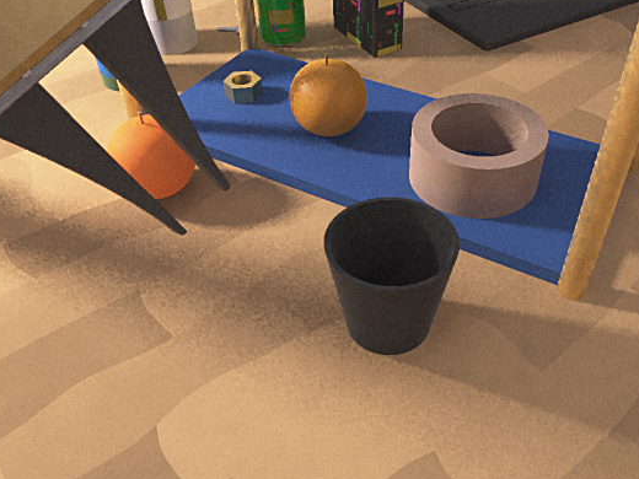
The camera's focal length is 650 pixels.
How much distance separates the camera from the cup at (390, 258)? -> approx. 448 mm
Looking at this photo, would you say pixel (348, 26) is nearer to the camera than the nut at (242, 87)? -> no
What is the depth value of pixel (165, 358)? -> approx. 434 mm
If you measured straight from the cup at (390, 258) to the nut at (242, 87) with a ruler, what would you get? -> approx. 272 mm
